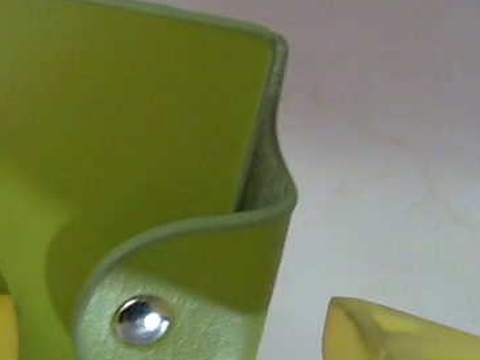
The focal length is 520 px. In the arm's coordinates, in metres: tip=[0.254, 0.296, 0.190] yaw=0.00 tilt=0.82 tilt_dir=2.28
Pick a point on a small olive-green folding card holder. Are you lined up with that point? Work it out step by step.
Small olive-green folding card holder: pixel (74, 122)
Spot straight below the gripper: (172, 322)
Error right in the image ~ -0.002 m
Error up in the image ~ 0.034 m
Image right, in the arm's axes = (cos(yaw), sin(yaw)) = (cos(0.00), sin(0.00)) = (1.000, 0.000)
Image up, in the arm's axes = (-sin(yaw), cos(yaw)) = (0.000, 1.000)
Move = error right * image right + error up * image up = -0.002 * (1.000, 0.000) + 0.034 * (0.000, 1.000) = (-0.002, 0.034) m
New position = tip + move = (0.254, 0.296) + (-0.002, 0.034) = (0.252, 0.330) m
Distance to move = sqrt((-0.002)**2 + 0.034**2) = 0.034 m
Lined up (within 0.02 m)? 0.034 >= 0.02, so no
